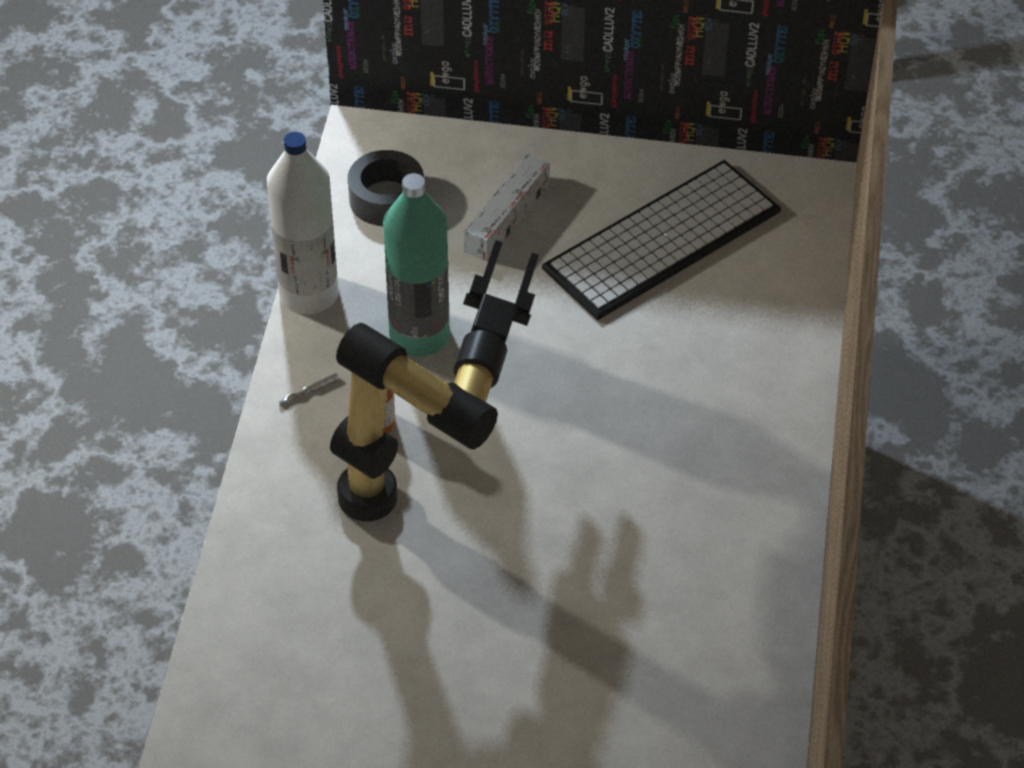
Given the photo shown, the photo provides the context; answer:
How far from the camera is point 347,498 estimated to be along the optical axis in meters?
3.17

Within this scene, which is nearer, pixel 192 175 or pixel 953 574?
pixel 953 574

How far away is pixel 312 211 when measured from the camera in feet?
10.74

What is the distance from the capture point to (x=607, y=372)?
336.2 centimetres

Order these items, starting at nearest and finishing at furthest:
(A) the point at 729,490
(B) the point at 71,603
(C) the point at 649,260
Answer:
(A) the point at 729,490 < (C) the point at 649,260 < (B) the point at 71,603

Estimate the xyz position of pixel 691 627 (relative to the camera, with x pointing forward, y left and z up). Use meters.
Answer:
(3.083, -0.235, -0.319)

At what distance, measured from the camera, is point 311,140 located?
15.348ft

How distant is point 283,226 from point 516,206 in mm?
395

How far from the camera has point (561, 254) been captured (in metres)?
3.49

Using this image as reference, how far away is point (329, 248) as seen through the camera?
335.4 centimetres

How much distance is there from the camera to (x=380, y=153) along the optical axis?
11.728 feet

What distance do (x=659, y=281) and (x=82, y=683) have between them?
119.3cm

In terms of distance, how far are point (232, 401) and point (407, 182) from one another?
1180 millimetres

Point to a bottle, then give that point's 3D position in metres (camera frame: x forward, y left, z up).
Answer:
[417, 270], at (3.240, 0.130, 0.156)

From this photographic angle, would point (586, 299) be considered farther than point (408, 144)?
No

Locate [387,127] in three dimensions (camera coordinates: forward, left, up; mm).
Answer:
(3680, 194, 401)

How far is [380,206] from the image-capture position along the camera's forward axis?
11.519 ft

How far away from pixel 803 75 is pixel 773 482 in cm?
69.0
